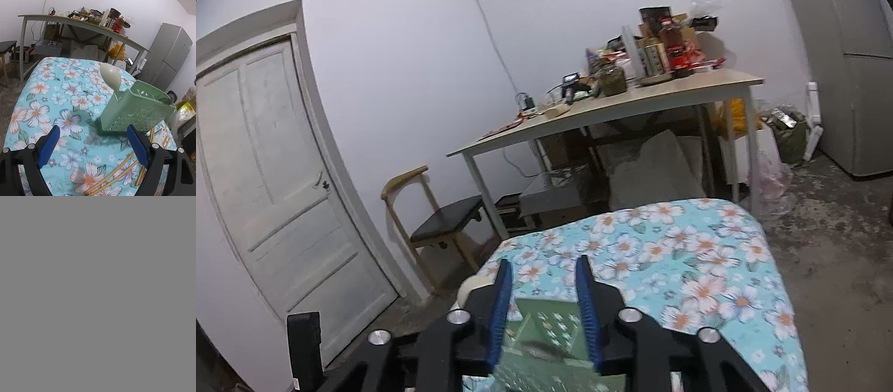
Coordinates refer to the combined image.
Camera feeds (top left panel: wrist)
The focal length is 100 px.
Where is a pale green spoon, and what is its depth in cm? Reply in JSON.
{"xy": [110, 75], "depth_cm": 18.7}
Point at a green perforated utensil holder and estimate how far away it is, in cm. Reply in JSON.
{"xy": [135, 111], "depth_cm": 18.5}
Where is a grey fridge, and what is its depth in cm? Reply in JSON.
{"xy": [169, 57], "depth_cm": 136.3}
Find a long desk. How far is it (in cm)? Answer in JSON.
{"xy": [86, 25], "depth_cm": 60.4}
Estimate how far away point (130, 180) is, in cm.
16.1
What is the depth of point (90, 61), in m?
0.499
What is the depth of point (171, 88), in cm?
182.6
